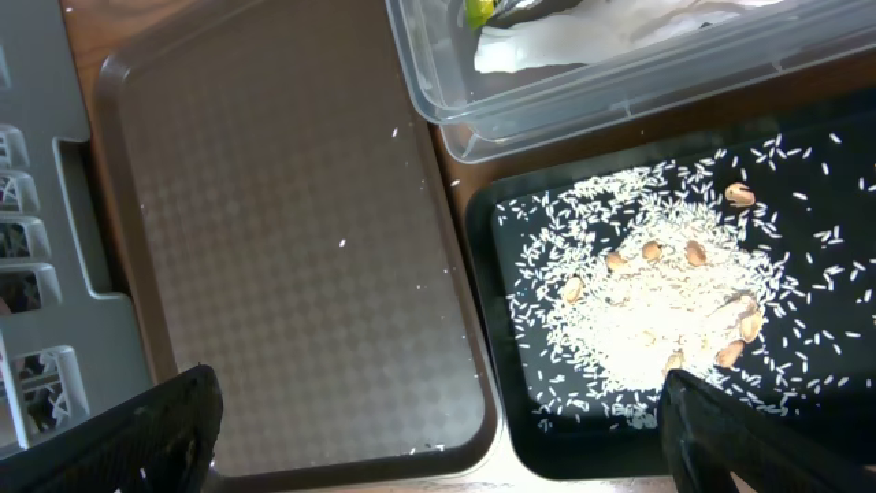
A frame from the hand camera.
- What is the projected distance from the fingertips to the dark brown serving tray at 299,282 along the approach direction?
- 9.4 inches.
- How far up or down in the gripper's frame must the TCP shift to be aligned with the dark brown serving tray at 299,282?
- Down: 4.1 inches.
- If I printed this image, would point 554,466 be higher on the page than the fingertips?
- No.
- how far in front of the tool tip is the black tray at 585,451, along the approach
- 5.4 inches.
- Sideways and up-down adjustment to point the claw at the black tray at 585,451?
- Right: 3.9 inches, down: 6.9 inches.
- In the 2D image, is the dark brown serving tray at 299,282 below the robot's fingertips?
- No.
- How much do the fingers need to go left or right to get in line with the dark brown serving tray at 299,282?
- Left: 4.3 inches.
